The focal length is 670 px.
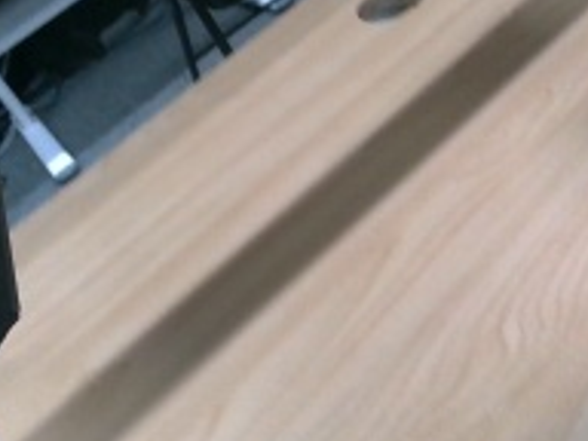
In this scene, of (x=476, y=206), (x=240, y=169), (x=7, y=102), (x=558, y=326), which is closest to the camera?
(x=558, y=326)

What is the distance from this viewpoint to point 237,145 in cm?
36.7

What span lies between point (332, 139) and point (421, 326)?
127 millimetres

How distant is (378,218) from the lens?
0.957 ft

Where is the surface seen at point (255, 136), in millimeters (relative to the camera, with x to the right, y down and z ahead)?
(-21, -47, 365)

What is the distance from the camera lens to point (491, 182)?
0.283 m

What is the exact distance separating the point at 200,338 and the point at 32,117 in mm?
1960

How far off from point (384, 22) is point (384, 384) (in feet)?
0.794

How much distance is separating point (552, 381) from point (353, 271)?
9.0 cm

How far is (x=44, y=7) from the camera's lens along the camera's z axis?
1.949m

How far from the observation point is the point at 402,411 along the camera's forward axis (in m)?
0.224

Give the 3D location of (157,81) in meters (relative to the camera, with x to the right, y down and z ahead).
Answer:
(-0.417, -0.427, 2.001)

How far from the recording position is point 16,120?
2.031m

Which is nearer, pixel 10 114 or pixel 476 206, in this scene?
pixel 476 206

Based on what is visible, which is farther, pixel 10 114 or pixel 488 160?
pixel 10 114

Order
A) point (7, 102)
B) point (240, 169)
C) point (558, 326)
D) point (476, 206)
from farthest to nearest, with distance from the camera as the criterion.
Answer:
point (7, 102), point (240, 169), point (476, 206), point (558, 326)

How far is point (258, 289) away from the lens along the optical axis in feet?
0.943

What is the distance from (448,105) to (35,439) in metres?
0.239

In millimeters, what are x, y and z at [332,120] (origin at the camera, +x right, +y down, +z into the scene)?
(20, -53, 351)

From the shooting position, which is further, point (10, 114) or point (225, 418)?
point (10, 114)

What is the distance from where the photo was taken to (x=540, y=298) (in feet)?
0.775

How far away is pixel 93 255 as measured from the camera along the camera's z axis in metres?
0.346

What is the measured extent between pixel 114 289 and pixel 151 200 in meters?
0.060
